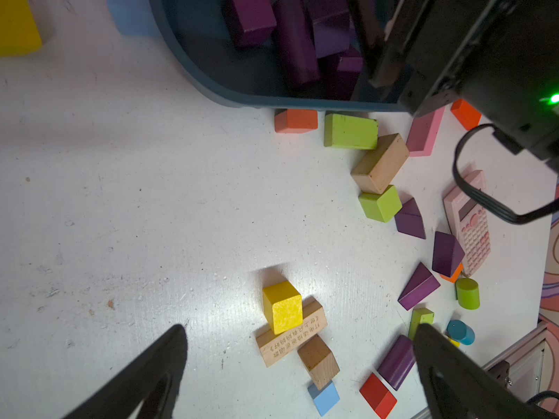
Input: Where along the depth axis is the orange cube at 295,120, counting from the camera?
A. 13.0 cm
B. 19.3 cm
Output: B
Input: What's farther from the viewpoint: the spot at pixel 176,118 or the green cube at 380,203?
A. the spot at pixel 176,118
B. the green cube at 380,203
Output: B
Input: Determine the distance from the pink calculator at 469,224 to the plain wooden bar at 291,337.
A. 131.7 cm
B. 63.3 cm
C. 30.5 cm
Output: C
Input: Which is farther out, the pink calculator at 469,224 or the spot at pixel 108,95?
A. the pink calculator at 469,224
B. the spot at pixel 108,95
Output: A
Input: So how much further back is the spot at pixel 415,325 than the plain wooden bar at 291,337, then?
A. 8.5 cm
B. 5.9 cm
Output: A
